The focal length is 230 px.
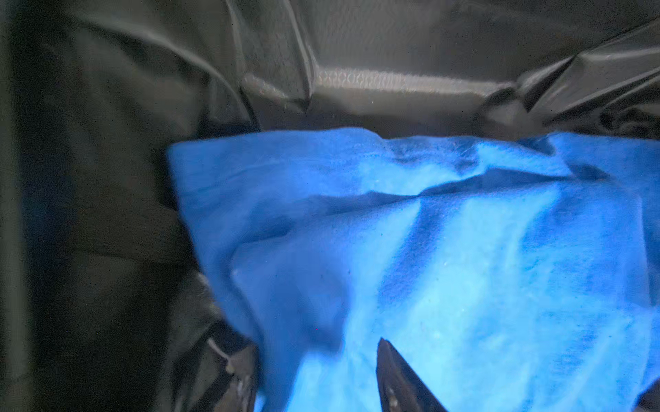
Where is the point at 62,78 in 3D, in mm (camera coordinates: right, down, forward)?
(-68, -35, 61)

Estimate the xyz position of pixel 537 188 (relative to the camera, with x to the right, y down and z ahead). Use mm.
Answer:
(132, -17, 140)

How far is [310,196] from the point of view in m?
0.109

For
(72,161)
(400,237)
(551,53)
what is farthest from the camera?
(551,53)

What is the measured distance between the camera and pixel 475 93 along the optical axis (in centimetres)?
18.9

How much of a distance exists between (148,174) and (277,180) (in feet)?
0.159

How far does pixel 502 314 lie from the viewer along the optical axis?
0.441 ft

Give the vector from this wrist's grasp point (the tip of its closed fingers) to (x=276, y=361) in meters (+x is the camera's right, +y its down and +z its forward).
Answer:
(-0.016, 0.001, -0.004)

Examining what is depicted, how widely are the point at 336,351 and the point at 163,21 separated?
0.129 m

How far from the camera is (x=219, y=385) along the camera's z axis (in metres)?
0.067

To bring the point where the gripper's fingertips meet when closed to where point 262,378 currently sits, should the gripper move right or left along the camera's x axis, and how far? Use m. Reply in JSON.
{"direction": "left", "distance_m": 0.022}

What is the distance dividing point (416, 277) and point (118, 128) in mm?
132

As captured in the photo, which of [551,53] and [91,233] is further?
[551,53]

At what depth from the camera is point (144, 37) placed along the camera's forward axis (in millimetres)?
75

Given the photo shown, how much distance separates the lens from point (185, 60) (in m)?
0.085

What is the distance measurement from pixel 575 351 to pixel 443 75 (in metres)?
0.189

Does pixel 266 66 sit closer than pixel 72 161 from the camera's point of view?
No

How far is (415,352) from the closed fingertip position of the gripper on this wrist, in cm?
5.4

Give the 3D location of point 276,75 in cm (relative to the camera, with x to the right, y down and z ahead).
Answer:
(-2.5, -7.7, 13.3)

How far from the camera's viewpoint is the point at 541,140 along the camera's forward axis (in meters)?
0.167

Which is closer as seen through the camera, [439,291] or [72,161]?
[72,161]

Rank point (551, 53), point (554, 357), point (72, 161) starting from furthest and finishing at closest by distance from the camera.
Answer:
1. point (551, 53)
2. point (554, 357)
3. point (72, 161)

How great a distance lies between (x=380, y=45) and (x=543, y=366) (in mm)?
209

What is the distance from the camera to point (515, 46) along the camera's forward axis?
16.1 centimetres

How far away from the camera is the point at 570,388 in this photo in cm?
13.5

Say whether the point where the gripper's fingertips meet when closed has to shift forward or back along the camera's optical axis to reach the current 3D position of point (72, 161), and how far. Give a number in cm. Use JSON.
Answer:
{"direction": "back", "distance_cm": 3.1}

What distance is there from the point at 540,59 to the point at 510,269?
5.99 inches
